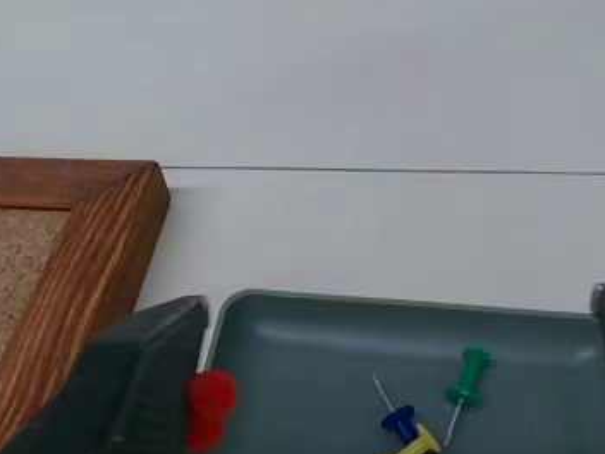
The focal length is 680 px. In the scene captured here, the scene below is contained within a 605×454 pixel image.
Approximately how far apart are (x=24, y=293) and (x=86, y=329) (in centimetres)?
2.4

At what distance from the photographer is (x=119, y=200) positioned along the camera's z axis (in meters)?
0.186

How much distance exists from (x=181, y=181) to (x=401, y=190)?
0.067 m

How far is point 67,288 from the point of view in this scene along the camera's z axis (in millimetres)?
168

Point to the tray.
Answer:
(554,344)

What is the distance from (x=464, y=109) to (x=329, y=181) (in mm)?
58

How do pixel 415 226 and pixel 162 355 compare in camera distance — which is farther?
pixel 415 226

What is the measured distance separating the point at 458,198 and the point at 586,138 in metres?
0.052

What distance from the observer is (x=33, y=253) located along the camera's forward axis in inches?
7.10

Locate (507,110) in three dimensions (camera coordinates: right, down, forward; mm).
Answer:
(70, -39, 228)

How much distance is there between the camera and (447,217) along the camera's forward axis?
0.197 meters

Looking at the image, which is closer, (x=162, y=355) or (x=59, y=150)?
(x=162, y=355)

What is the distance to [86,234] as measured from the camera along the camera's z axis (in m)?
0.179

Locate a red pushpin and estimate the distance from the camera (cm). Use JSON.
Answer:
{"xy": [210, 406], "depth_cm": 9.2}

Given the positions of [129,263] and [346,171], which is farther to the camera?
[346,171]

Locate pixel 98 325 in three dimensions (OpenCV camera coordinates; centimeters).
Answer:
(-4.9, 2.4, 16.4)

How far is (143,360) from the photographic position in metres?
0.074

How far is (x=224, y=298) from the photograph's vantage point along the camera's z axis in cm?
17.9

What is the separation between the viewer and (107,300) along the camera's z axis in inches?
6.58
